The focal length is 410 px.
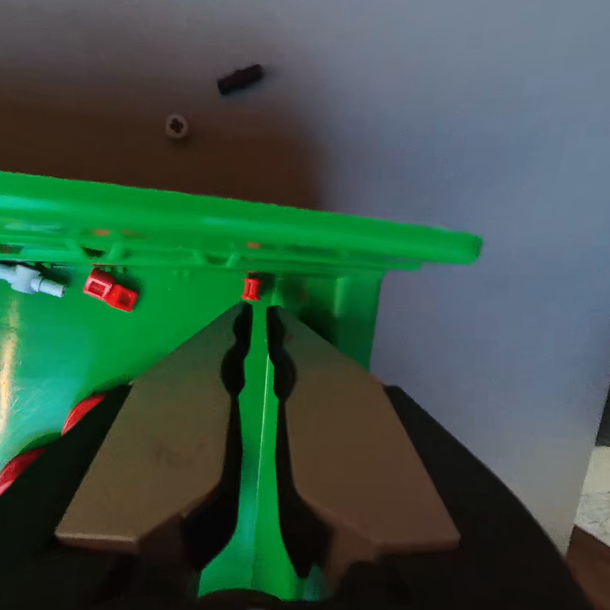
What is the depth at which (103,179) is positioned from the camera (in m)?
0.143

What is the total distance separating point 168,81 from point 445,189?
4.79 inches

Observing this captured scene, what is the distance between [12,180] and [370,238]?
0.051m

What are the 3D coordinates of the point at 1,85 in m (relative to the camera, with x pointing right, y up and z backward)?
(-0.096, 0.068, -0.128)

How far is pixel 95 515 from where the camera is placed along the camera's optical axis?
0.061 m

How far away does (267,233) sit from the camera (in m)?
0.064

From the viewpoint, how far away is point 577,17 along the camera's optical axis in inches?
8.26

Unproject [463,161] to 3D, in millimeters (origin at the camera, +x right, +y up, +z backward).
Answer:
(67, 61, -198)

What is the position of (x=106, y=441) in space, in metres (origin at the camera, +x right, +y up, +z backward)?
(-0.039, -0.027, -0.075)

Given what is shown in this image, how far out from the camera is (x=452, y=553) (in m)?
0.062

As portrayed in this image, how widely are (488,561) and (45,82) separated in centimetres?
17.2

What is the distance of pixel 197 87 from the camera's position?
0.151 meters

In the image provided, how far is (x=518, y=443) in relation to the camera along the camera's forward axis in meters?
0.238

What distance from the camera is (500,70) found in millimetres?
199

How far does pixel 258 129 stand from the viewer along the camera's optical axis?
0.531 ft
